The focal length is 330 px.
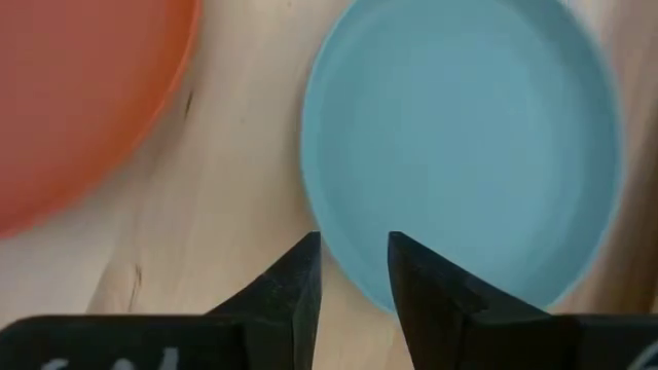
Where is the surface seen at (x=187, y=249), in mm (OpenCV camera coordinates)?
(-62, 27, 147)

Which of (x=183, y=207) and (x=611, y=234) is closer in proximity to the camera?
(x=183, y=207)

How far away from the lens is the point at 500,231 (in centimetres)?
18.8

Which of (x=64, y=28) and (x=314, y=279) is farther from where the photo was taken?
(x=64, y=28)

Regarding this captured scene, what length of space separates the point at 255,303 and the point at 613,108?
9.75 inches

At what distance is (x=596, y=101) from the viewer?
0.204 metres

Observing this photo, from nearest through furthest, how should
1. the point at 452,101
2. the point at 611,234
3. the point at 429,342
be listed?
the point at 429,342
the point at 452,101
the point at 611,234

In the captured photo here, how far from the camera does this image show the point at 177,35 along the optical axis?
127 millimetres

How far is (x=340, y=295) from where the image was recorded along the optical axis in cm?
16.9

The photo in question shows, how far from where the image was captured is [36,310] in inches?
5.21

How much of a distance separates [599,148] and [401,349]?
0.562 ft

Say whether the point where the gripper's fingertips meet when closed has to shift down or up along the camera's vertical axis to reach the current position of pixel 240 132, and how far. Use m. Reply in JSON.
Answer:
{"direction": "up", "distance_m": 0.043}

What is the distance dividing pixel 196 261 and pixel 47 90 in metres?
0.086

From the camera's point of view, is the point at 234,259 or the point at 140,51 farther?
the point at 234,259

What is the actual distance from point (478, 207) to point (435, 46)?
0.089m

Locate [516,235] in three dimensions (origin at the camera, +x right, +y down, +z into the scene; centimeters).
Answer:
(10.9, 2.8, 19.1)

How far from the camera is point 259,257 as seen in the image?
156 millimetres

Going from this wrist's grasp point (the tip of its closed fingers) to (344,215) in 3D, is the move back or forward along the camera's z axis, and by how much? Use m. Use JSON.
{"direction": "forward", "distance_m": 0.053}

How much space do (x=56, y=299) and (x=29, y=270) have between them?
15mm

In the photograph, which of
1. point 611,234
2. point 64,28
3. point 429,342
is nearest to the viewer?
point 429,342

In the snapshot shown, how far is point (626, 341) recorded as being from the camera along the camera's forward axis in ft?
0.118

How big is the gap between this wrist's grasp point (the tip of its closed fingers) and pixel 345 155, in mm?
62

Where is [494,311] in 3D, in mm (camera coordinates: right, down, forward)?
(29, 22, 59)

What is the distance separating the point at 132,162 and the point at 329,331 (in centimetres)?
12.1

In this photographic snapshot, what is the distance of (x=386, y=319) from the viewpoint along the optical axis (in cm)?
17.8

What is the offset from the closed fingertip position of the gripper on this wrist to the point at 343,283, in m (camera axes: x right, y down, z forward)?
(-0.002, 0.030, 0.061)

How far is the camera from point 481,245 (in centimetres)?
18.5
